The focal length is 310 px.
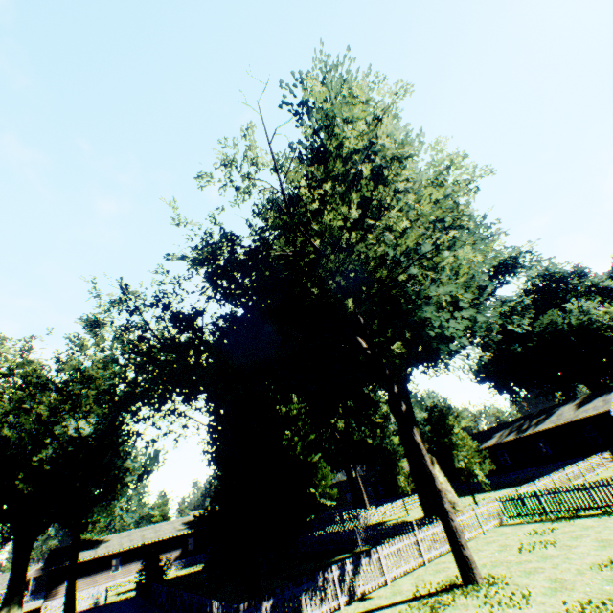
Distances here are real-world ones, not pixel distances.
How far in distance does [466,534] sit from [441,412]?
30.9 ft

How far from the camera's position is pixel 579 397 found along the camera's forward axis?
36219 mm

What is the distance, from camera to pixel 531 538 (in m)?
13.8

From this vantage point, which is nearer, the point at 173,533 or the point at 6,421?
the point at 6,421

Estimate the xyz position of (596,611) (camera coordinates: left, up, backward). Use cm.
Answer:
(-672, -708, -711)

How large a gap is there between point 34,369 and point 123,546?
35.1 meters

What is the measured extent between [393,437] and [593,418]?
34.7 m

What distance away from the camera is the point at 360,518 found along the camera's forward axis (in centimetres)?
3650

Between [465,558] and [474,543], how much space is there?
254 inches

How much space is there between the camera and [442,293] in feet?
55.4

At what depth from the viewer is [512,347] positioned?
45844mm

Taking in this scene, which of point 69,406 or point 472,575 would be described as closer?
point 472,575

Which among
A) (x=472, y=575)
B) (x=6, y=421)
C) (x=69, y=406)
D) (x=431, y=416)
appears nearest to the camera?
(x=472, y=575)

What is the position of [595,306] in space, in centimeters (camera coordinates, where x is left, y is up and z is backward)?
(-4040, 7, -4288)

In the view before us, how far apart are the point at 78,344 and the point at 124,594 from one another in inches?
1179

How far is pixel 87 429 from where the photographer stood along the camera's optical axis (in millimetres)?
38875

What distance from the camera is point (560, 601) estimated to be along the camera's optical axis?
26.0 ft

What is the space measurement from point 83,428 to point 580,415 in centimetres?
5609

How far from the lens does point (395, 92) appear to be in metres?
12.0

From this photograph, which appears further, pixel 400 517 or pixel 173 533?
pixel 173 533

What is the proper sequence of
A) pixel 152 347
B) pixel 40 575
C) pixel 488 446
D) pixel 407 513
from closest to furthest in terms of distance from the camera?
pixel 152 347 → pixel 407 513 → pixel 488 446 → pixel 40 575

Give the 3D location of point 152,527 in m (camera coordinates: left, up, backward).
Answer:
(25.02, -35.93, -49.88)

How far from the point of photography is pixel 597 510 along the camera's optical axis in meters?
15.1
